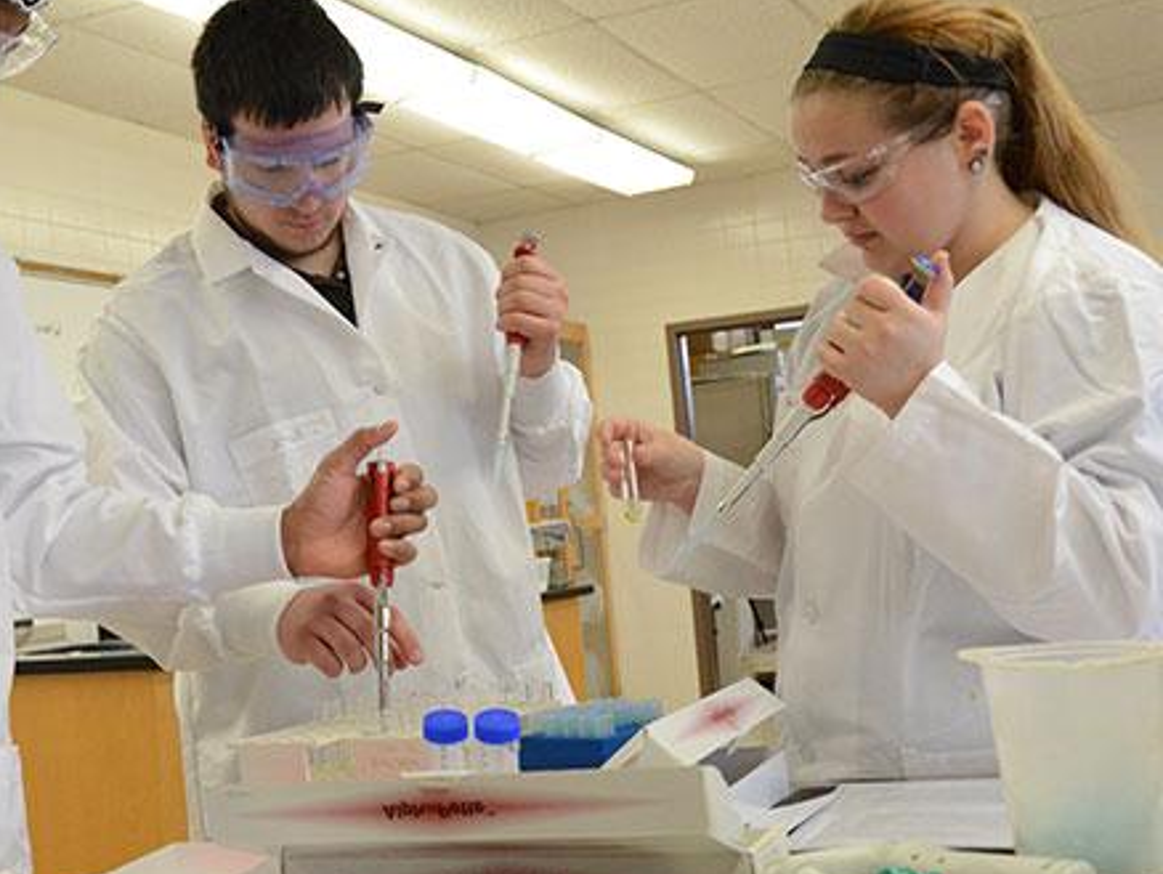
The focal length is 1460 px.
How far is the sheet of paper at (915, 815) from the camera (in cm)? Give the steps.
Endpoints: (792, 833), (1012, 833)
Actual size: about 17.0 cm
Size in pixels = 1012 - 792 = 220 px
Depth = focal length * actual size / size in pixels = 1460 * 17.0 / 220 = 112.8 cm
